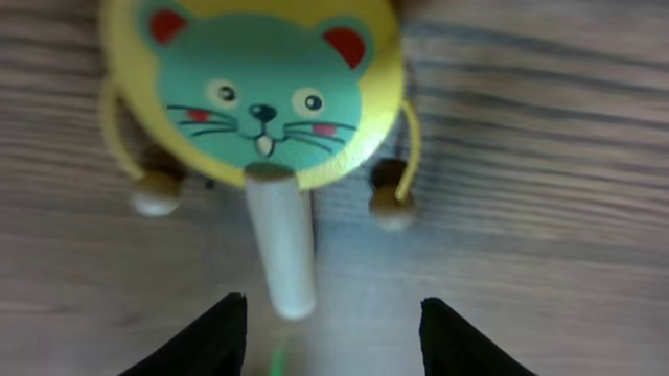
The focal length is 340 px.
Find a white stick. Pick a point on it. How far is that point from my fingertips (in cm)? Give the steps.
Where the fingertips would meet: at (332, 309), depth ≈ 9.5 cm
White stick: at (279, 207), depth ≈ 8.0 cm
Ahead = object depth - fingertip depth = 8.0 - 9.5 = -1.5 cm
Right of the fingertips ≈ -1.2 cm
Down from the fingertips ≈ -2.9 cm
Straight-line distance = √(ahead² + right² + down²) = √((-1.5)² + (-1.2)² + (-2.9)²) = 3.5 cm
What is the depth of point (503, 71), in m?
0.065
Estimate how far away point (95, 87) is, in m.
0.074
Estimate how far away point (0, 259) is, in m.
0.136
